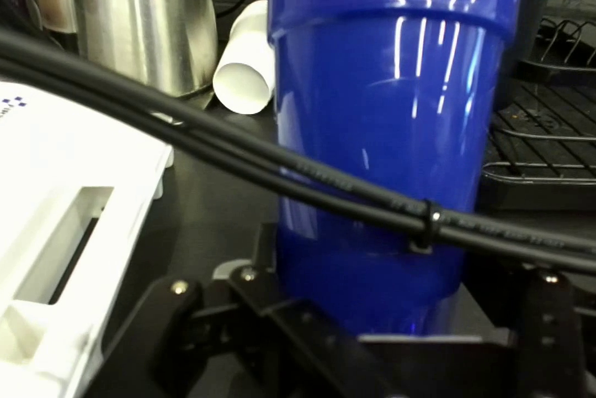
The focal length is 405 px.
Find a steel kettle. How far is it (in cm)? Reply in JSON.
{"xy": [151, 44], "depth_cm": 33.5}
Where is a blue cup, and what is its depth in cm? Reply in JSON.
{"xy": [372, 127], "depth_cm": 10.9}
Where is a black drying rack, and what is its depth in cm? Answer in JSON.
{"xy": [565, 194], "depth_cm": 26.9}
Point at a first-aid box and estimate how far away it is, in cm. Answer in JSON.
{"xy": [70, 137], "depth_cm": 22.6}
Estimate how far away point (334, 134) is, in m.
0.113
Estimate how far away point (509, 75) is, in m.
0.215
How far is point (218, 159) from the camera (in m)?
0.097
